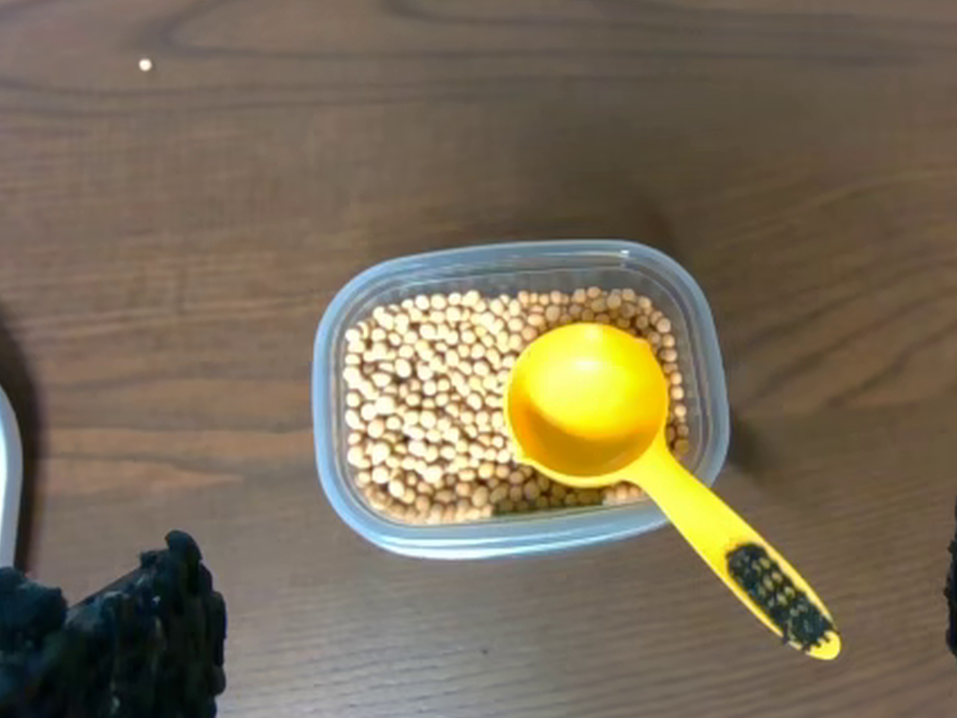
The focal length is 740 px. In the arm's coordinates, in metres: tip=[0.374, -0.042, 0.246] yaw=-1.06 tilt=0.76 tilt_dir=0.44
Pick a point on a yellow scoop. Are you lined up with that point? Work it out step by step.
Yellow scoop: at (590, 403)
Going straight down, the gripper lands at: (526, 583)
Error right in the image ≈ 0.023 m
Error up in the image ≈ 0.070 m
Image right, in the arm's axes = (cos(yaw), sin(yaw)) = (cos(-1.06), sin(-1.06)) = (0.489, -0.872)
Image up, in the arm's axes = (-sin(yaw), cos(yaw)) = (0.872, 0.489)
Move = error right × image right + error up × image up = 0.023 × (0.489, -0.872) + 0.070 × (0.872, 0.489) = (0.072, 0.014) m
Goal = tip + move = (0.374, -0.042) + (0.072, 0.014) = (0.446, -0.028) m
Length of the move = √(0.072² + 0.014²) = 0.073 m
Lined up (within 0.02 m)? 0.073 ≥ 0.02, so no
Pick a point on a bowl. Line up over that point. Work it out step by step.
Bowl: at (545, 265)
Going straight down, the gripper lands at: (526, 583)
Error right in the image ≈ 0.003 m
Error up in the image ≈ 0.127 m
Image right, in the arm's axes = (cos(yaw), sin(yaw)) = (cos(-1.06), sin(-1.06)) = (0.489, -0.872)
Image up, in the arm's axes = (-sin(yaw), cos(yaw)) = (0.872, 0.489)
Move = error right × image right + error up × image up = 0.003 × (0.489, -0.872) + 0.127 × (0.872, 0.489) = (0.112, 0.059) m
Goal = tip + move = (0.374, -0.042) + (0.112, 0.059) = (0.486, 0.017) m
Length of the move = √(0.112² + 0.059²) = 0.127 m
Lined up before moving (within 0.02 m)? 0.127 ≥ 0.02, so no
